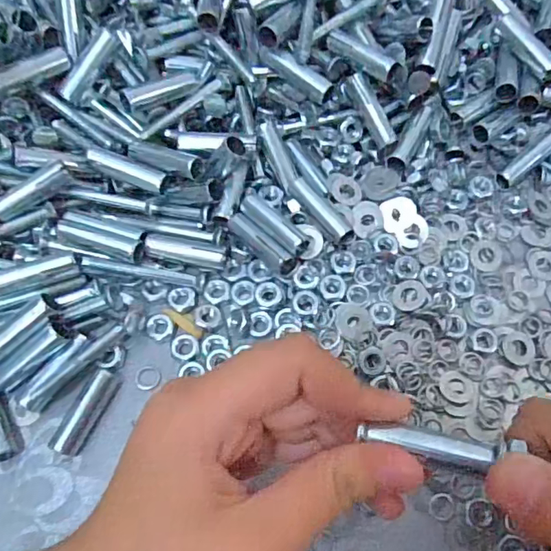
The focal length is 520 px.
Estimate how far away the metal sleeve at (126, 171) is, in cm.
26.0
